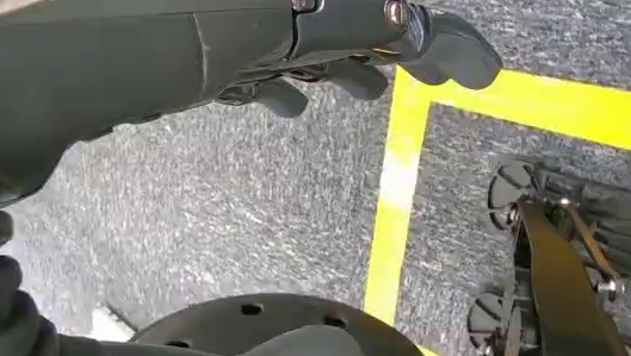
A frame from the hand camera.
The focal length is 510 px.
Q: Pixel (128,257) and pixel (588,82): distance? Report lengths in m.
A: Approximately 1.314m
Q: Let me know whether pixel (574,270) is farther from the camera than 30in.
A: No
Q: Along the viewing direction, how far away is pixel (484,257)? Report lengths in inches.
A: Approximately 28.0in
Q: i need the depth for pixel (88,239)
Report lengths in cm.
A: Approximately 167.0cm
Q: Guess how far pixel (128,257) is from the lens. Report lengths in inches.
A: Approximately 59.5in
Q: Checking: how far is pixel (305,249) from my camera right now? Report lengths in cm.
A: Approximately 98.2cm
